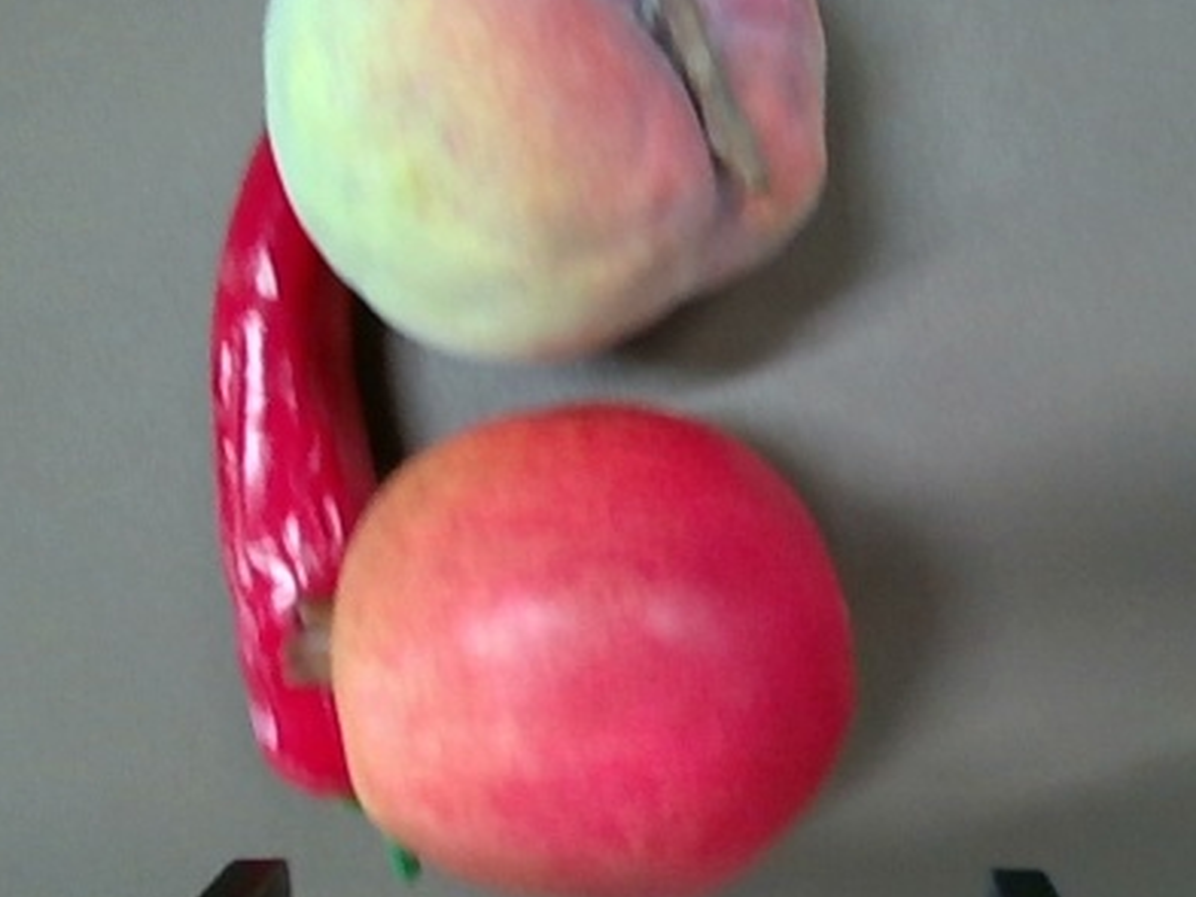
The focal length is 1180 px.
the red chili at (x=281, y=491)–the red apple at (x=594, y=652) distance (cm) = 8
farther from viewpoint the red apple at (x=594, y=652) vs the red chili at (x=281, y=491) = red chili
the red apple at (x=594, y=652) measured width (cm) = 7
